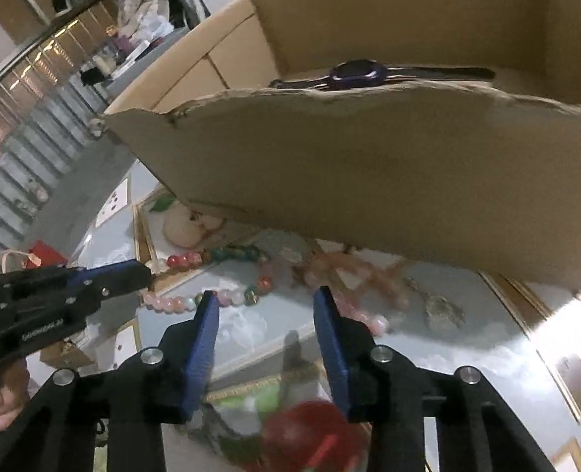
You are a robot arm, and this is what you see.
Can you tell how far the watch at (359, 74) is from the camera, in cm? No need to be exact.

25 centimeters

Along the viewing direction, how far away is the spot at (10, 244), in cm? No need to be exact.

160 centimeters

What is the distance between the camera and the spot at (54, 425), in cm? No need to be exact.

4 centimeters

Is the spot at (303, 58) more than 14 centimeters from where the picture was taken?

Yes

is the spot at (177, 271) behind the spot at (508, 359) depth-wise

Yes

